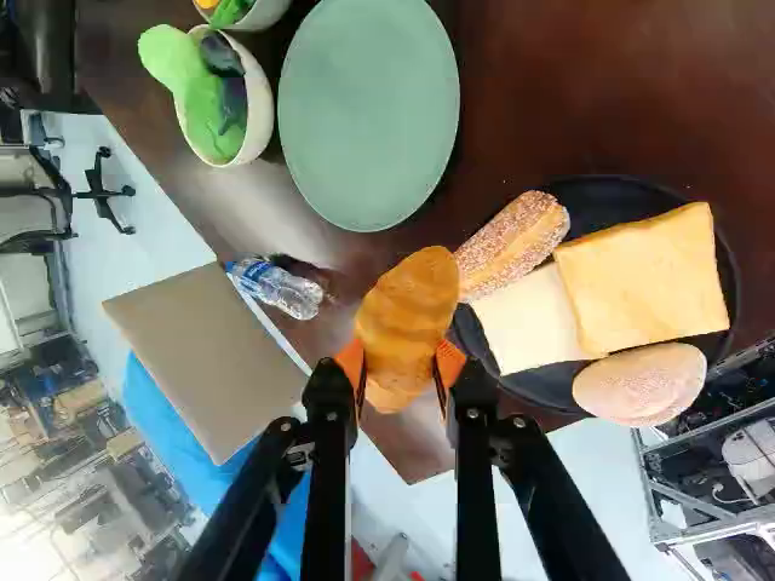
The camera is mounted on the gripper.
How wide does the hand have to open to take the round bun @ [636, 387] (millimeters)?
About 67 mm
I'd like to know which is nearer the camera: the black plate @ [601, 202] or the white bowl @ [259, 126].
The black plate
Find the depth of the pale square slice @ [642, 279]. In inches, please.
About 9.8 in
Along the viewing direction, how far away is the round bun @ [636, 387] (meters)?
About 0.256 m
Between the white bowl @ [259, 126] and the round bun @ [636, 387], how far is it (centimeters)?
About 51.5 cm
